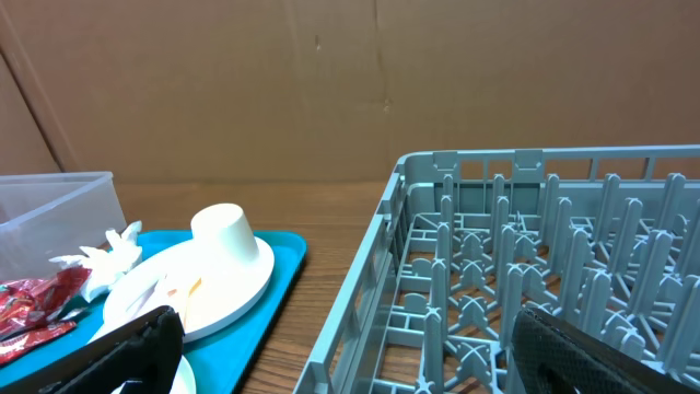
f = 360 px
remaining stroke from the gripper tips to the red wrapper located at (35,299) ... 22.2 cm
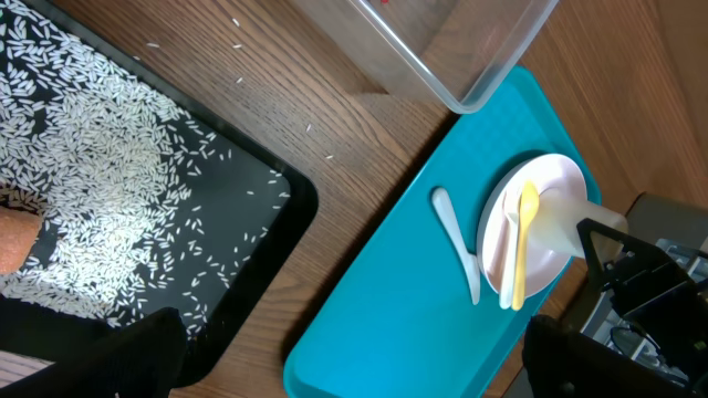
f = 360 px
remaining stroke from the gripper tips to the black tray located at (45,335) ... 10.0 cm
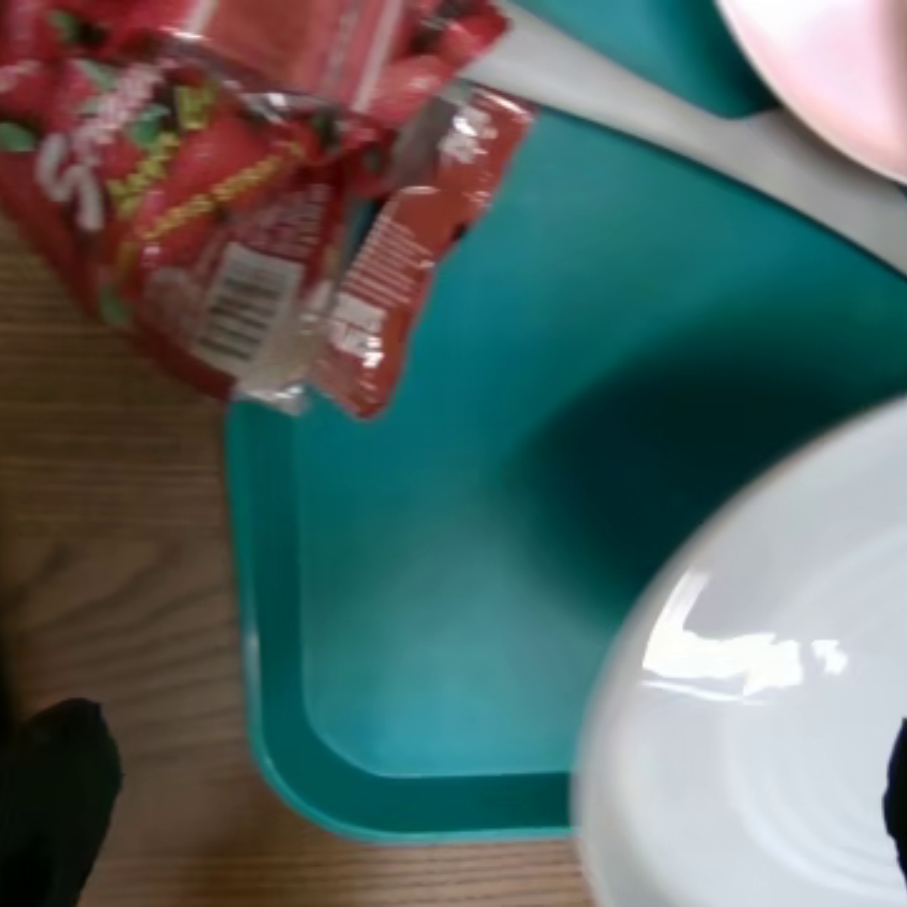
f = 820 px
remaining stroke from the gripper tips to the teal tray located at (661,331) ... 15.3 cm
